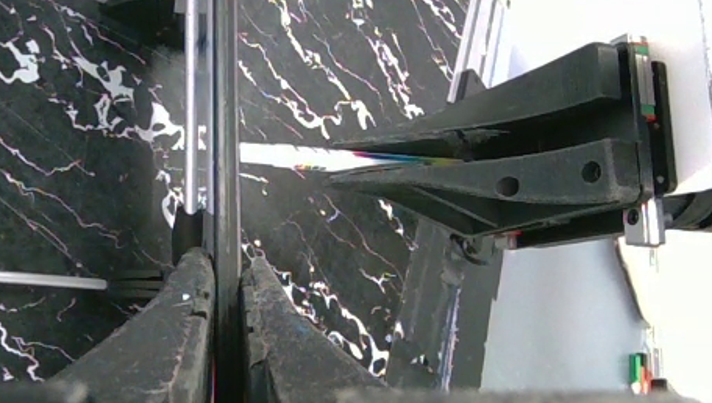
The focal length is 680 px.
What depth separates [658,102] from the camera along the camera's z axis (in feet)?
0.880

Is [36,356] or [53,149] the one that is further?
[53,149]

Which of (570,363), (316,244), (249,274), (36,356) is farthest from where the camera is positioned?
(570,363)

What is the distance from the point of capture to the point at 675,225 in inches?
12.49

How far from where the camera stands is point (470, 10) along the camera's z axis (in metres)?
0.778

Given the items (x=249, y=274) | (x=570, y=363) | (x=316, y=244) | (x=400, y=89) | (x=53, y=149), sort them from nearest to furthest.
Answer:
1. (x=249, y=274)
2. (x=53, y=149)
3. (x=316, y=244)
4. (x=400, y=89)
5. (x=570, y=363)

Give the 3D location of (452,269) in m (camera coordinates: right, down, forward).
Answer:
(0.078, 0.058, 0.600)

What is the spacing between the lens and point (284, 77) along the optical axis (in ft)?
1.552

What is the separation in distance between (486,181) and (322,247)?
7.80 inches

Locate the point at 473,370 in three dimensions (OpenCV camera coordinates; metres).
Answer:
(0.095, 0.141, 0.591)

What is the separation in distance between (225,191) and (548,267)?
687 mm

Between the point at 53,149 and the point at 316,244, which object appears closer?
the point at 53,149

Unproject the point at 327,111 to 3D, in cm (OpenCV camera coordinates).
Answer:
(-2.3, -6.7, 50.5)

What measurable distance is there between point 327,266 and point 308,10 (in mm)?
199

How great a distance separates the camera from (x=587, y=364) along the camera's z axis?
803 millimetres

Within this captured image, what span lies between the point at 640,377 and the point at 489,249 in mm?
389

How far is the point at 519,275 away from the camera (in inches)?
27.94

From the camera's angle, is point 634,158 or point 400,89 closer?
point 634,158

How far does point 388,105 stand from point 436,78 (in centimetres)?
10.7

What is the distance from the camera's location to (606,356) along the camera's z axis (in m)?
0.858

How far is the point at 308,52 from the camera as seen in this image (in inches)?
19.82

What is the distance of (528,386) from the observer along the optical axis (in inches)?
26.28

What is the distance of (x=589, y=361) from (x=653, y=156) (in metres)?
0.596
